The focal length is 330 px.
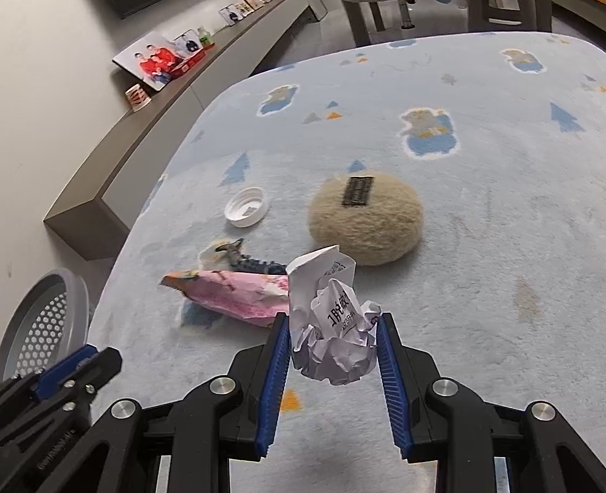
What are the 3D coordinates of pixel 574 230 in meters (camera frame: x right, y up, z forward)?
(0.184, 0.012, 0.168)

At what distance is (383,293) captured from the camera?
199 mm

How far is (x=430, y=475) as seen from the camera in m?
0.125

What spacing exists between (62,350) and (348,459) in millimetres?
276

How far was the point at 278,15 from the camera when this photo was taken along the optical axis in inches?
66.68

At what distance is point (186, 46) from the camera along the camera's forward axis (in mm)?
1197

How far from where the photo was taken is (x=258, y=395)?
0.075 m

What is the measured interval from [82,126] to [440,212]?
112.1 centimetres

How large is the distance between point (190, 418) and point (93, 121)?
1.188 metres

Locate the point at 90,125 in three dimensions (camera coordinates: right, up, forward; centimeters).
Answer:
(-73.0, 40.7, 89.5)

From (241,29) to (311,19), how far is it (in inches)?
61.59

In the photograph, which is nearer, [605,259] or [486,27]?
[605,259]

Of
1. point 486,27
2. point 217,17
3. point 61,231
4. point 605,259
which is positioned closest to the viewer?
point 605,259

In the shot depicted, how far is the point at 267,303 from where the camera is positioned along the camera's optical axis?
203mm

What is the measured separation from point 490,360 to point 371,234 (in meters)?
0.100

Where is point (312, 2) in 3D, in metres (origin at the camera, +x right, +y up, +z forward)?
(0.030, 2.244, 2.426)

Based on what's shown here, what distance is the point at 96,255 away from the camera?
0.838 m

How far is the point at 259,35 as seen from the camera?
143.5 centimetres

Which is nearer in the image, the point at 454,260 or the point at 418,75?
the point at 454,260

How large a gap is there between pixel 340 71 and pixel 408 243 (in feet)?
1.144

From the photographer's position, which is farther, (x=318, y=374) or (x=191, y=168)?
(x=191, y=168)

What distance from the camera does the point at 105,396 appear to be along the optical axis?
0.729 feet

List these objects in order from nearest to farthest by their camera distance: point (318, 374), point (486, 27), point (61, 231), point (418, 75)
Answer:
1. point (318, 374)
2. point (418, 75)
3. point (61, 231)
4. point (486, 27)
